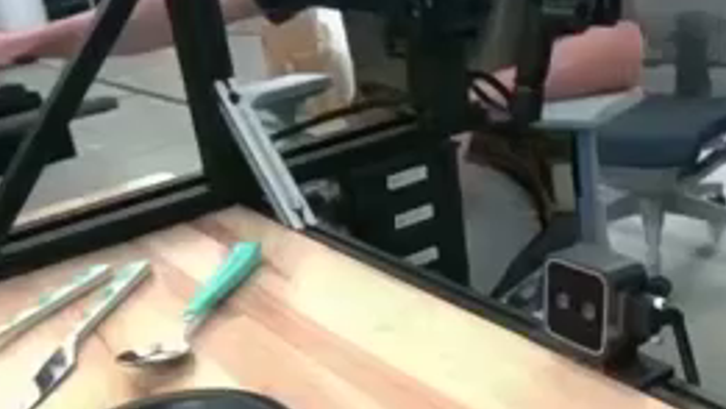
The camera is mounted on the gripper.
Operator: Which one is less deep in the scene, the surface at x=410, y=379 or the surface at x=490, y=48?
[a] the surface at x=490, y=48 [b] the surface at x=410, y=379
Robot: [b]
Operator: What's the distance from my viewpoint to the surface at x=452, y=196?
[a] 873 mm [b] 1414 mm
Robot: [a]
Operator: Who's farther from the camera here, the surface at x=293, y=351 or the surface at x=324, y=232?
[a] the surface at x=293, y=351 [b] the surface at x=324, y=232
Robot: [b]
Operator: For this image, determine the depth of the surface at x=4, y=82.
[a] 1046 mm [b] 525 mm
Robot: [a]
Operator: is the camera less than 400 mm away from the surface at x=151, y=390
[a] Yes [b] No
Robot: [b]
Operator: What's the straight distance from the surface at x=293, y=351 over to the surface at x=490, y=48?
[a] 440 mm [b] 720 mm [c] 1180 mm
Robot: [a]
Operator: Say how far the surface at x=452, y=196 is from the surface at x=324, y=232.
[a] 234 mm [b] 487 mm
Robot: [a]
